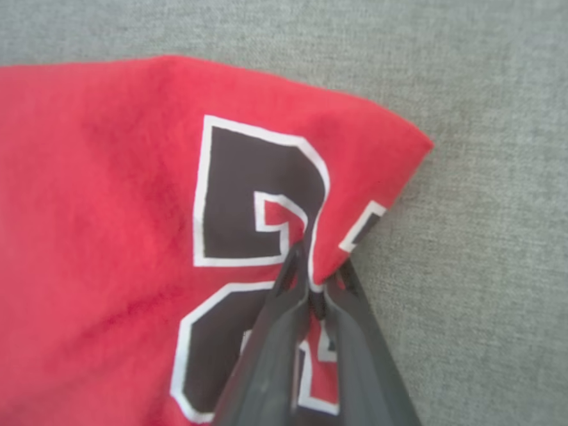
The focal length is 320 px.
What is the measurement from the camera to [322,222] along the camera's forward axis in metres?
0.085

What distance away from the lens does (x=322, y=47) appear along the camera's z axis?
102mm

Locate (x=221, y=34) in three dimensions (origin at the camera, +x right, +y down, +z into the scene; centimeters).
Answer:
(-2.1, -6.0, 11.5)

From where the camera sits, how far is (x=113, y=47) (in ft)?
0.433

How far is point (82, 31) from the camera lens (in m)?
0.139

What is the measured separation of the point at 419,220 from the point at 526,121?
0.129 feet

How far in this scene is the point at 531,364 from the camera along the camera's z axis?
76mm

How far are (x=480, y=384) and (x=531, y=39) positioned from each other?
0.325 ft

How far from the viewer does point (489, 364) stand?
8.0 cm

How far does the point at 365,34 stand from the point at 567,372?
0.376ft

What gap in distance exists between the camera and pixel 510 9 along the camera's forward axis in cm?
8.4

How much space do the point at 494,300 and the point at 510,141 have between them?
45 mm

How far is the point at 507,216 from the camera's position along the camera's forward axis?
8.0 centimetres

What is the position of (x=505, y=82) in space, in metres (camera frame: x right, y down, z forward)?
(0.061, -0.037, 0.083)

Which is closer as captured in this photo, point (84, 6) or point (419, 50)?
point (419, 50)

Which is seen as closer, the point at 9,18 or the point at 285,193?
the point at 285,193

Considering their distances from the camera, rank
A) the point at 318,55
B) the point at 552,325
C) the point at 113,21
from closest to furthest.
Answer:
1. the point at 552,325
2. the point at 318,55
3. the point at 113,21

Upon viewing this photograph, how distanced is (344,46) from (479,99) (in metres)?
0.043

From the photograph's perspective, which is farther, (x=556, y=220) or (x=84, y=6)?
(x=84, y=6)

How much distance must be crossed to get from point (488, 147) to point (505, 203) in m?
0.016

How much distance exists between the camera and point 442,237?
0.086 m

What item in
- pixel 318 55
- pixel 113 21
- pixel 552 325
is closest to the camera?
pixel 552 325

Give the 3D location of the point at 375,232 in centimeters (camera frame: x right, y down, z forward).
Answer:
(2.8, 0.6, 9.3)
